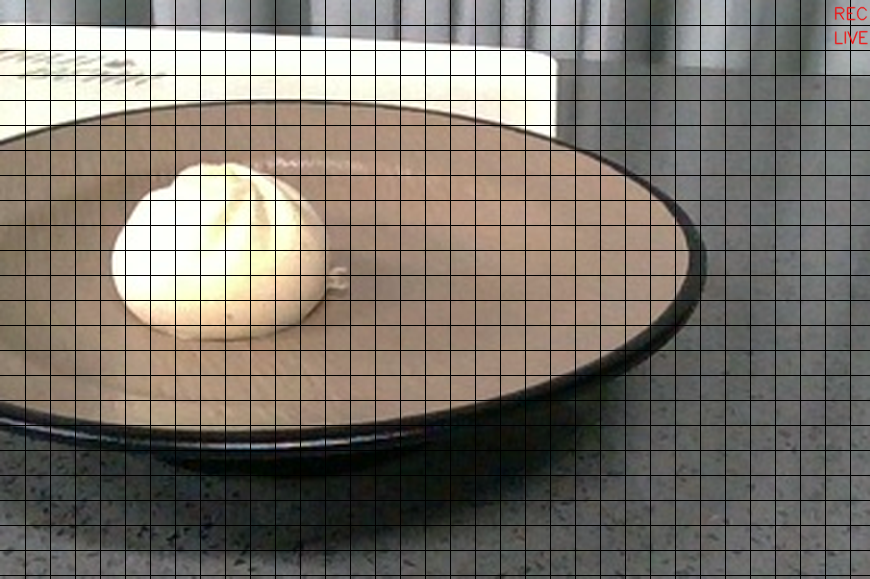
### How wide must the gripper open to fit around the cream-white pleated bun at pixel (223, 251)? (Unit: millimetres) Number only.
56

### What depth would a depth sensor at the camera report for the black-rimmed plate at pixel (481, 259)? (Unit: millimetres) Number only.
309

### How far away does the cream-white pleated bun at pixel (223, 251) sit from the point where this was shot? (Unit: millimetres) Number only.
251

